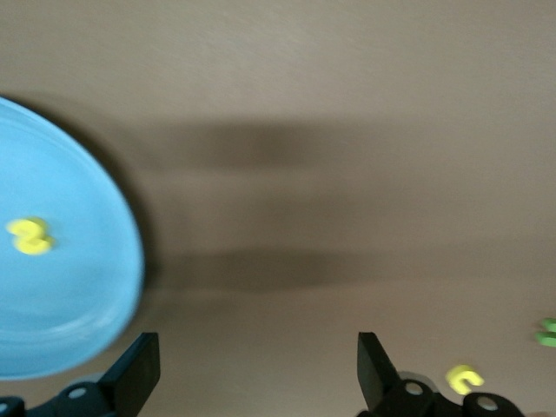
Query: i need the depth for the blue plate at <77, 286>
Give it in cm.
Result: The blue plate at <77, 286> sits about 23.4 centimetres away.
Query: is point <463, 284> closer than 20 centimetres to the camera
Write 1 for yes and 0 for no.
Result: 0
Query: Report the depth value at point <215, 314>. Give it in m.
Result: Close to 0.259 metres.
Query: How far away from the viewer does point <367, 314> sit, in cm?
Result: The camera is 27.0 centimetres from point <367, 314>.
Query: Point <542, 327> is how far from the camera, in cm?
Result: It's 28.9 centimetres away.
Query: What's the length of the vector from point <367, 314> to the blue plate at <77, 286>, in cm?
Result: Straight line: 21.8 centimetres.
